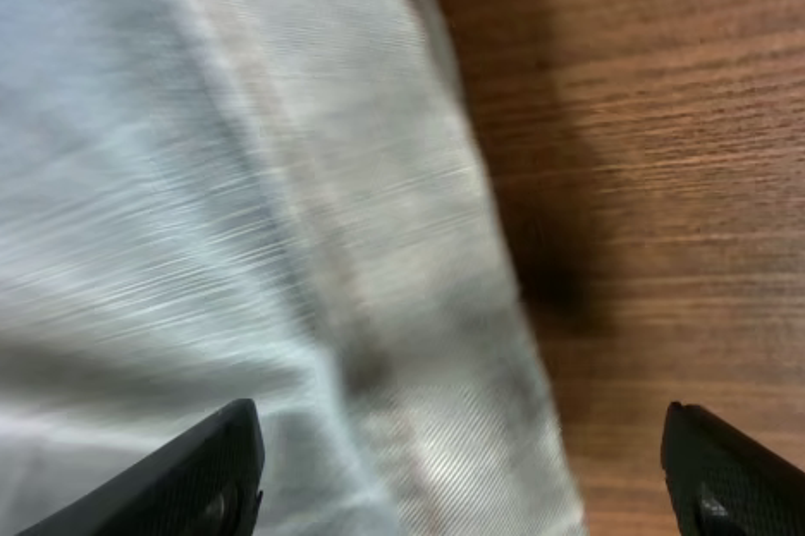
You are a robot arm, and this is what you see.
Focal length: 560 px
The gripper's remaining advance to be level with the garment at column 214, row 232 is 0.038 m.
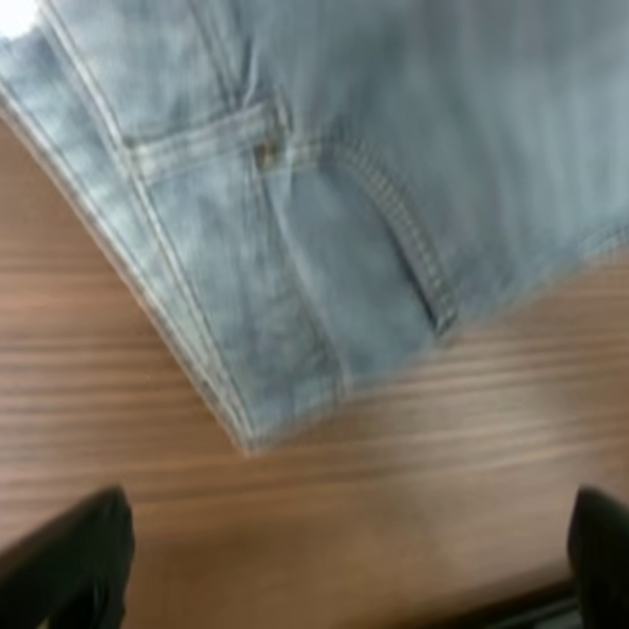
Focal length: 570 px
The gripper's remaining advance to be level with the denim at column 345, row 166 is 0.146 m.
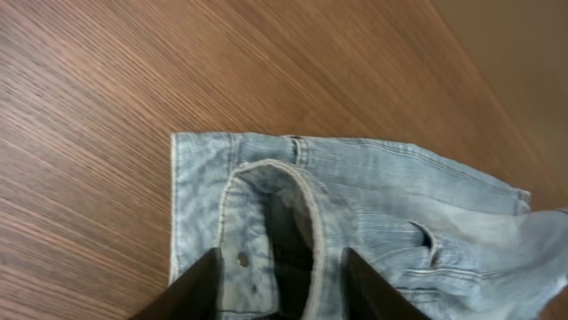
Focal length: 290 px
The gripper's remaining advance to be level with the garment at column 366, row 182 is 0.168 m.
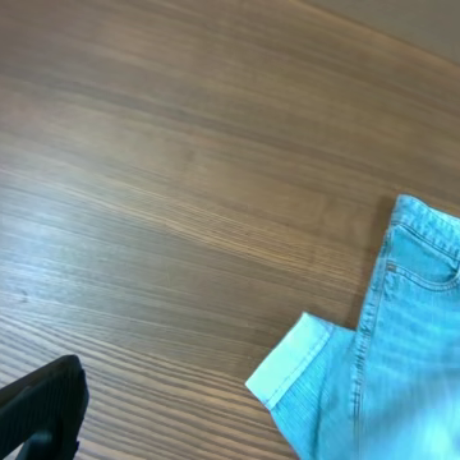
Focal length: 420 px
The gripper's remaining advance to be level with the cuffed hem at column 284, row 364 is 0.232 m.
